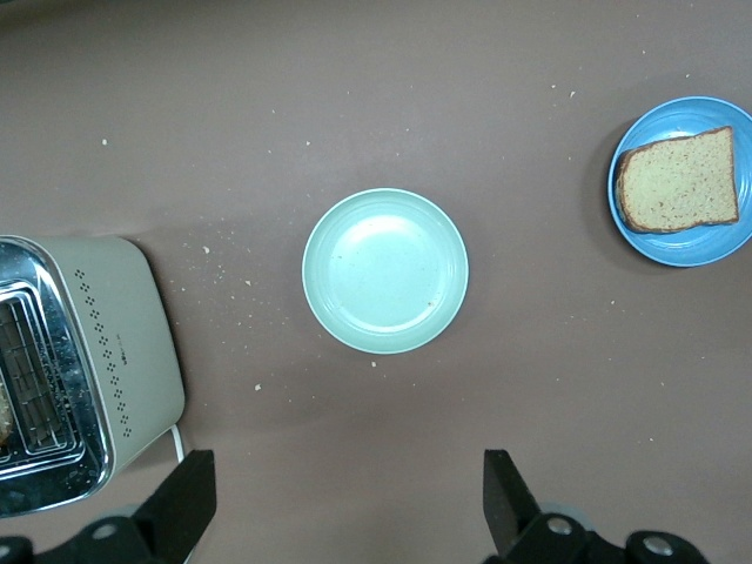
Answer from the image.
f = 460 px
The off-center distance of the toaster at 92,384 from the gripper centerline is 24.4 centimetres to the left.
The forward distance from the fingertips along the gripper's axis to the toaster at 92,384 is 23.0 centimetres.
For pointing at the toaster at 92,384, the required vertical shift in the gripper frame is down.
